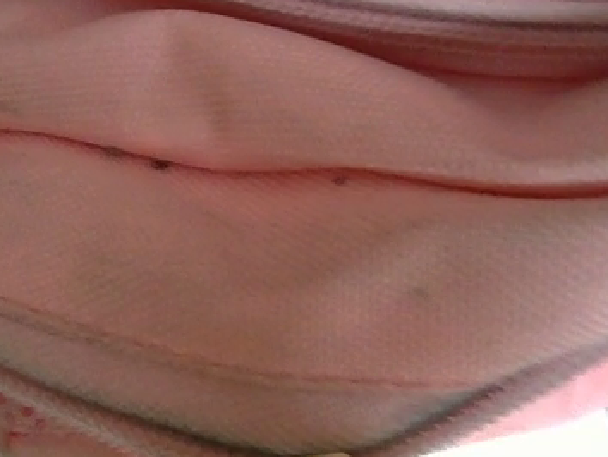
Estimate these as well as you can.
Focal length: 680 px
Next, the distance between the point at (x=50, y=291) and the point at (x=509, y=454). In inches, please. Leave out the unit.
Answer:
5.0
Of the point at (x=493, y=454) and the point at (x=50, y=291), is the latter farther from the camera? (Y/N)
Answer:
N
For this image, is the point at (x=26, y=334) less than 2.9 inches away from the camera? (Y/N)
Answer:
N
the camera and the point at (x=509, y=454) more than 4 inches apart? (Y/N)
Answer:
Y
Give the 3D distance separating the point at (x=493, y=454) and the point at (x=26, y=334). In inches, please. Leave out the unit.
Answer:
4.9
